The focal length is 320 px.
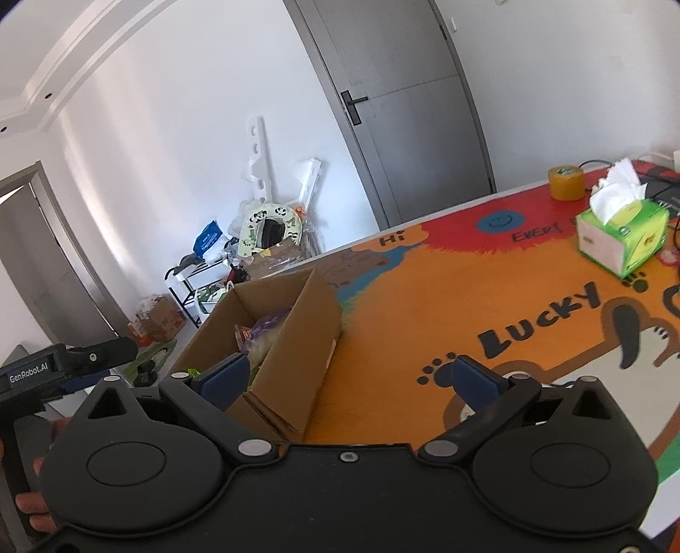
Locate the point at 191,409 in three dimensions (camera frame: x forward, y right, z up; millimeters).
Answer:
(69, -40, -32)

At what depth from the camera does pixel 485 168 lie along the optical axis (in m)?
1.91

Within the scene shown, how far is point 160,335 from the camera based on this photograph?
2.35 m

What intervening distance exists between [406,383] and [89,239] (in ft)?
9.68

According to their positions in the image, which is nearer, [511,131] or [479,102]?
[511,131]

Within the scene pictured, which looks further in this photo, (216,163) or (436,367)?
(216,163)

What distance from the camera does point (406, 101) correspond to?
1716 millimetres

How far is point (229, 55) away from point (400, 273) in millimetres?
1935

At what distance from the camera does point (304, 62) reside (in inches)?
62.57

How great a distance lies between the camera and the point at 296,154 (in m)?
1.89

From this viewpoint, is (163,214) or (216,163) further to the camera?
(163,214)

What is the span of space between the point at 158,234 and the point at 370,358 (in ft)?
7.85

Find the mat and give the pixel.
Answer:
(425, 306)

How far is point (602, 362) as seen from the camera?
0.23 meters

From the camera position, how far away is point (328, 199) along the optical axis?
203.9cm

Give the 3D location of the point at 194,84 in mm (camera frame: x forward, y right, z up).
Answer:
(1618, -1018, 1292)

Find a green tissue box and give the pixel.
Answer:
[623,236]

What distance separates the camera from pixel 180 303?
7.348ft

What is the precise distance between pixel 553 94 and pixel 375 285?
3.452 ft
